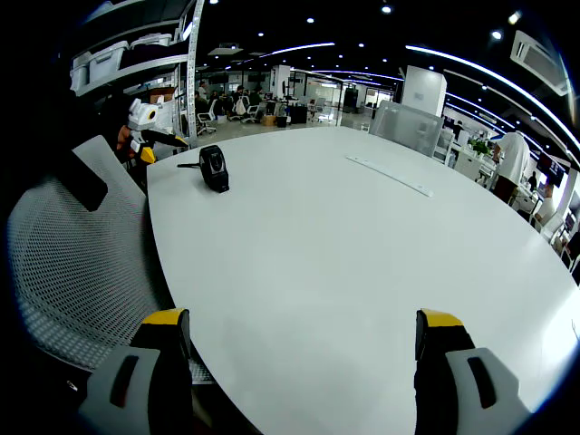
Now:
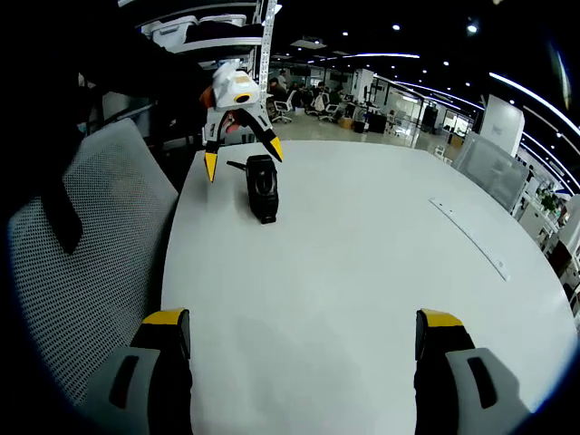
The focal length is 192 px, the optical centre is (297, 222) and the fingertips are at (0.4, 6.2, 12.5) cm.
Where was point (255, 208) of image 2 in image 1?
[212, 184]
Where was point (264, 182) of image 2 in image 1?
[216, 162]
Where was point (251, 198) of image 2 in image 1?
[208, 177]
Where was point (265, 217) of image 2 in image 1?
[221, 187]
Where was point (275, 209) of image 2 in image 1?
[227, 181]
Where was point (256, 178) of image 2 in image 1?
[210, 160]
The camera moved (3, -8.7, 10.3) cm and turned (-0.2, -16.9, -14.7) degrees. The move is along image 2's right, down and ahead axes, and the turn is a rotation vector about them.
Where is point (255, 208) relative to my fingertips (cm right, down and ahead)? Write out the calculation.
Match in image 1: (212, 184)
Lens distortion: too large to triangulate
Depth by eye ~ 30.5 cm
Right of the camera = (x - centre x) * depth / focal length = (255 - 297) * 30.5 / 192 = -6.7 cm
Down from the camera = (y - centre y) * depth / focal length = (208 - 222) * 30.5 / 192 = -2.2 cm
Offset = (right, down, depth) - fingertips = (-6.7, -2.2, 30.5) - (0.4, 6.2, 12.5) = (-7.1, -8.4, 18.0) cm
Between the fingers? no
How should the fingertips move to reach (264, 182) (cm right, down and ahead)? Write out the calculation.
Match in image 1: (216, 162)
Lens distortion: too large to triangulate
Depth by eye ~ 29.4 cm
Right of the camera ~ -5.1 cm
Down from the camera ~ -6.3 cm
Offset = (right, down, depth) - fingertips = (-5.1, -6.3, 29.4) - (0.4, 6.2, 12.5) = (-5.5, -12.5, 16.9) cm
Between the fingers? no
